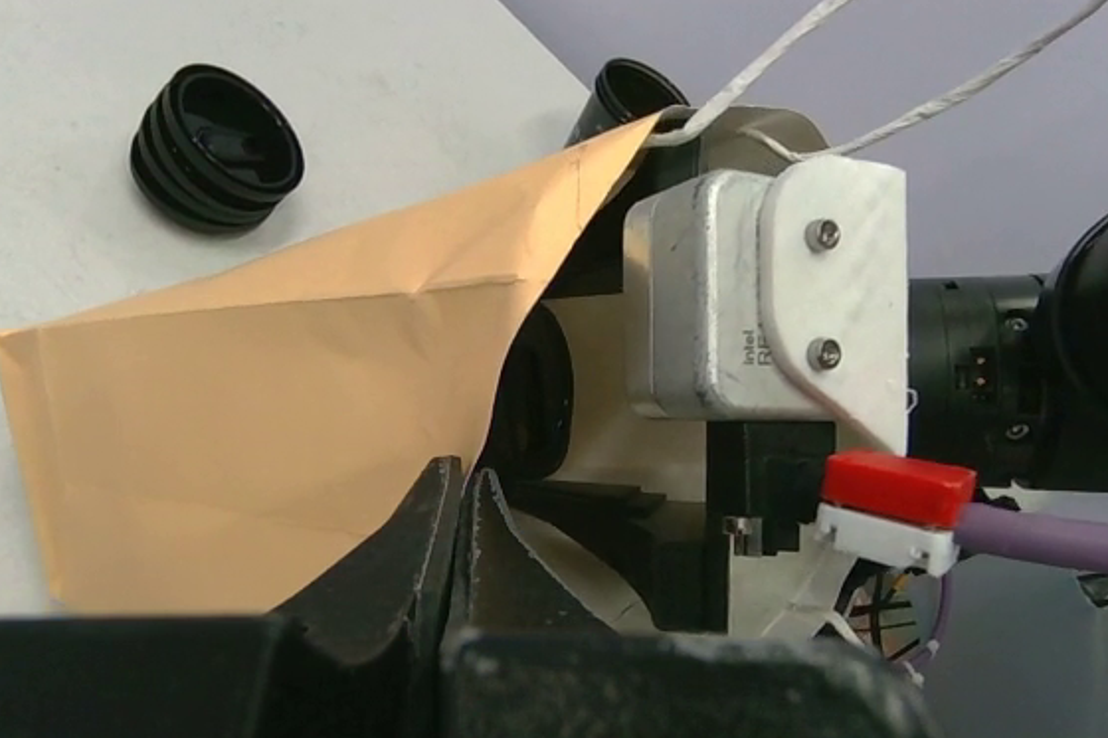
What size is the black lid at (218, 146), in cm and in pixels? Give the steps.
Physical span ≈ 9.5 cm
Opposite edges: (159, 206), (266, 100)
Span in pixels = √((266 - 159)² + (206 - 100)²) = 151 px
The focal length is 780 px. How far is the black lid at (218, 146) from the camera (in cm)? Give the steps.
Distance = focal length · physical span / span in pixels = 780 · 9.5 / 151 = 49.1 cm
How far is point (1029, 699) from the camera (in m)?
0.605
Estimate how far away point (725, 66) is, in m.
0.762
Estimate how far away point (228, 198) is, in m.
0.449
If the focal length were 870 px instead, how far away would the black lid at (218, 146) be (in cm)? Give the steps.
Distance = focal length · physical span / span in pixels = 870 · 9.5 / 151 = 54.7 cm
